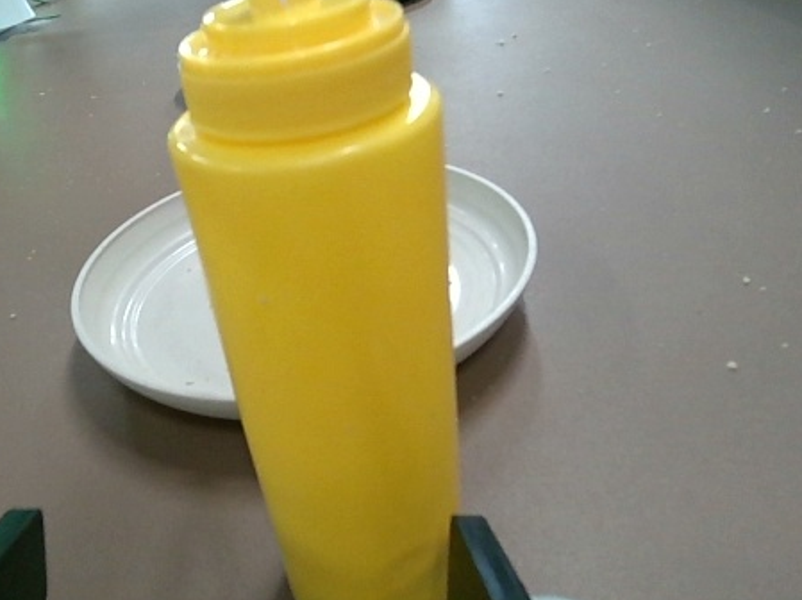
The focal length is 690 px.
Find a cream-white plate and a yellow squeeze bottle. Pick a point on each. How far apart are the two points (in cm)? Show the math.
Cream-white plate: at (142, 309), depth: about 30.6 cm
Yellow squeeze bottle: at (308, 158), depth: about 9.9 cm
Gap in the image plane: about 7.7 cm
Depth gap = 30.6 - 9.9 = 20.7 cm
Total distance = sqrt(gap in the image plane^2 + depth gap^2) = sqrt(7.7^2 + 20.7^2) = 22.1 cm
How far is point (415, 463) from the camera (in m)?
0.137
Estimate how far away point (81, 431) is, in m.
0.259
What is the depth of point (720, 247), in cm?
30.1
